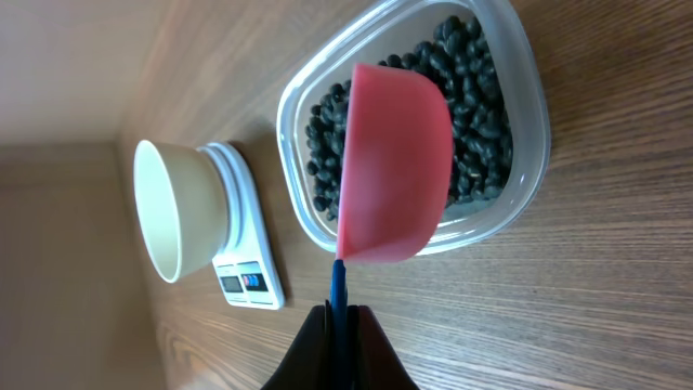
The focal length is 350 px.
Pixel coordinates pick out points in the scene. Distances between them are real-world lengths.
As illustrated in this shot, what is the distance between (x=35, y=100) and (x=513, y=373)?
94.9 cm

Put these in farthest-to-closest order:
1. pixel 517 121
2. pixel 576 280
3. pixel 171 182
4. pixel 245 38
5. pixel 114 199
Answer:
pixel 114 199
pixel 245 38
pixel 171 182
pixel 576 280
pixel 517 121

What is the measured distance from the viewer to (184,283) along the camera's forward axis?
73.2 centimetres

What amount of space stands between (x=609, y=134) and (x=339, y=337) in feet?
0.541

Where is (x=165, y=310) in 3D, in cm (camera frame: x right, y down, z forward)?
(-46.4, 30.3, 91.0)

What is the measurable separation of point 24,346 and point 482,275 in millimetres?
1138

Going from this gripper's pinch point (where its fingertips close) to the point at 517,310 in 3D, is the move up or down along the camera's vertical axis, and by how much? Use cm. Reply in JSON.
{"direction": "down", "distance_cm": 3.6}

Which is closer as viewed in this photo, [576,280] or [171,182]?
[576,280]

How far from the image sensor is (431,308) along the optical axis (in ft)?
0.855

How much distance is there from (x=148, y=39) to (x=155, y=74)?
0.062 metres

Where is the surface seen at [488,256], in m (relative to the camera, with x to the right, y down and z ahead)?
(0.092, 0.039, 0.220)

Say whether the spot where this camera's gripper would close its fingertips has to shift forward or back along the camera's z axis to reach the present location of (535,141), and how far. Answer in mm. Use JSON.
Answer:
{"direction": "forward", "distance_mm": 29}

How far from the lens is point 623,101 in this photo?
0.523 feet

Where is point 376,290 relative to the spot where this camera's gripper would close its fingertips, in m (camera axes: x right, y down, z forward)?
(0.029, 0.048, 0.207)

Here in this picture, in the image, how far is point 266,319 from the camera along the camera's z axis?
467mm

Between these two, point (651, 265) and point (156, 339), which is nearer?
point (651, 265)

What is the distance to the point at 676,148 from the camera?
5.87 inches

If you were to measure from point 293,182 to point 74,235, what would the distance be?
1.015 metres

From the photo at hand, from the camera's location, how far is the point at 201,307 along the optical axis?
66.9cm

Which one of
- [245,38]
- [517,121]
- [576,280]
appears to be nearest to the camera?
[517,121]

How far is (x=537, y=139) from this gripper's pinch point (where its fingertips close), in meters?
0.093

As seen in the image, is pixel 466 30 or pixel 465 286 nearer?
pixel 466 30

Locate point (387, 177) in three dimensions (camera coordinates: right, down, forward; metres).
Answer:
(0.013, -0.005, 0.100)

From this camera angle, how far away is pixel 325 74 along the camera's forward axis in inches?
8.31

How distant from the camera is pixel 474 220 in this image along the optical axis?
0.473 ft

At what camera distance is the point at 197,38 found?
1.610ft
